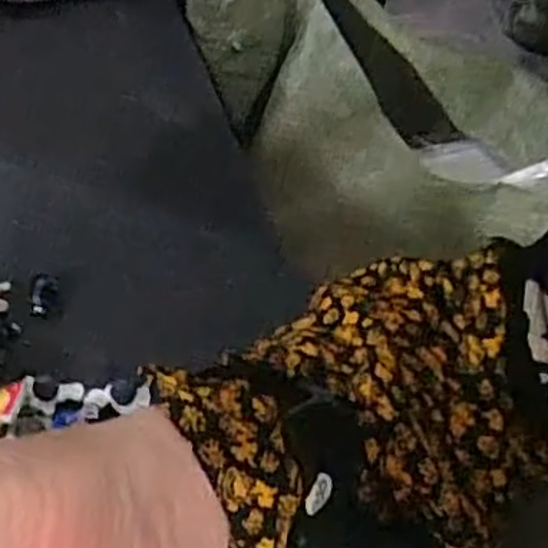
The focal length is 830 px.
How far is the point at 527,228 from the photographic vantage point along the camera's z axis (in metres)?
0.663

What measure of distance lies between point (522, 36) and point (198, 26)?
1.737 meters

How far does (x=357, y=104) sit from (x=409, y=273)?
0.344 meters

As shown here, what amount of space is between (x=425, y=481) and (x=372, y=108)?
44.1cm

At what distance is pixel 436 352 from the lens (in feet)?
1.075

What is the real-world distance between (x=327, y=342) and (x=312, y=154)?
1.204ft

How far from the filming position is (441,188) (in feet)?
2.220

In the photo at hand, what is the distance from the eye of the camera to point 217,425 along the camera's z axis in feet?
0.779

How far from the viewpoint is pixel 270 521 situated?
242 millimetres

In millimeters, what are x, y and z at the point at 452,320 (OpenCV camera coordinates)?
(65, 17, 329)

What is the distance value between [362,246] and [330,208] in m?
0.038

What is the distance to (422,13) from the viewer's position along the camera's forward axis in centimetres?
251.9

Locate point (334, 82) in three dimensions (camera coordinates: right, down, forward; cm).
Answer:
(4.5, -14.9, 64.7)

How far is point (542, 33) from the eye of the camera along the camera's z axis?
2.154m

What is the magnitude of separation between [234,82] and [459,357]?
425 millimetres

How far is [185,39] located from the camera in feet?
2.195

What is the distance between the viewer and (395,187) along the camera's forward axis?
699 millimetres

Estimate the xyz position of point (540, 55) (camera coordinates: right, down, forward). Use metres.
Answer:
(0.667, -0.565, 2.217)
